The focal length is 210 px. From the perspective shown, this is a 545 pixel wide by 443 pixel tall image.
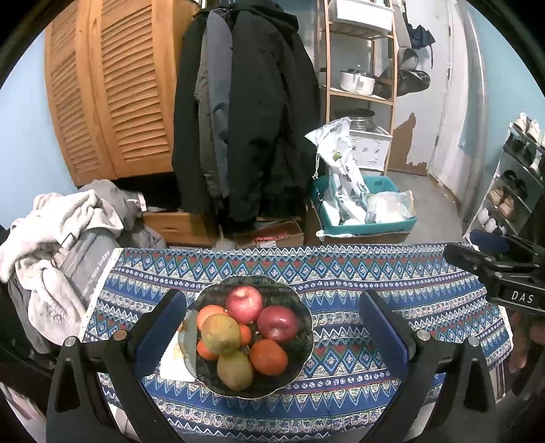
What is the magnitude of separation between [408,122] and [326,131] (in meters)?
1.38

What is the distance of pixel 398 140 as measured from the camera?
1422 millimetres

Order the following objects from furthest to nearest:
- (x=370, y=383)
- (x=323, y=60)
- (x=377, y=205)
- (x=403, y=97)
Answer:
(x=403, y=97) > (x=323, y=60) > (x=377, y=205) > (x=370, y=383)

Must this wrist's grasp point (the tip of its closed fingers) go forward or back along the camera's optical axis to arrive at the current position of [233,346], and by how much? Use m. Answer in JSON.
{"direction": "forward", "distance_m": 0.141}

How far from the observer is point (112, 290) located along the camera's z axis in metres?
0.39

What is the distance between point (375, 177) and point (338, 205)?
0.27 m

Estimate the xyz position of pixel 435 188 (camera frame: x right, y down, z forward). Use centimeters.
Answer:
(148.6, -37.4, 143.3)

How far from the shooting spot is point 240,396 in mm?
237

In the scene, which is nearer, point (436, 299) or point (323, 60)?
point (436, 299)

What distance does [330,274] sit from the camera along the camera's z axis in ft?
1.42

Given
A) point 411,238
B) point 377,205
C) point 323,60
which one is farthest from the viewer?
point 411,238

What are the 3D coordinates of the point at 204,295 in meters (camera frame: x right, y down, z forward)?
(-0.131, 0.129, 0.384)

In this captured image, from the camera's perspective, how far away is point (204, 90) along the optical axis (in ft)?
1.51

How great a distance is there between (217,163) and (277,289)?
404 millimetres

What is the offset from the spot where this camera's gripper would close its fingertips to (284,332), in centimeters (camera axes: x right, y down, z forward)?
(2.3, 13.8, 19.1)

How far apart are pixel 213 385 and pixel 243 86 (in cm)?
65.1

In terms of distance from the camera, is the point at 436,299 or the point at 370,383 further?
the point at 436,299

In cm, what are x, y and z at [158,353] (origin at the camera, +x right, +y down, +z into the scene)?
(-5.1, 5.6, 7.2)

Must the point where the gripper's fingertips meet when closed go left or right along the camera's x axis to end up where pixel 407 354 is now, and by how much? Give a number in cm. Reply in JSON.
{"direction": "right", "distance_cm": 5.2}

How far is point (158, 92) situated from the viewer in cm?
49.4

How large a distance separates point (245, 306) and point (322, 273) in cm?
18.2

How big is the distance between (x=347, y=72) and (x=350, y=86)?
6.4 cm

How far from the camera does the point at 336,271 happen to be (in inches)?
17.22

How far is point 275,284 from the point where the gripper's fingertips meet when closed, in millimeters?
273

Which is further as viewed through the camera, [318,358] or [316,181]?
[316,181]

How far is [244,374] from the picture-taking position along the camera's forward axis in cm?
26.4

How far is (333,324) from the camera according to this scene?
0.35m
